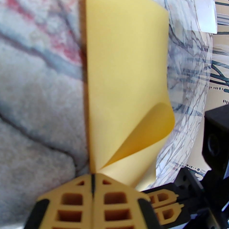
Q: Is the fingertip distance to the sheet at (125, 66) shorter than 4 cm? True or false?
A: false
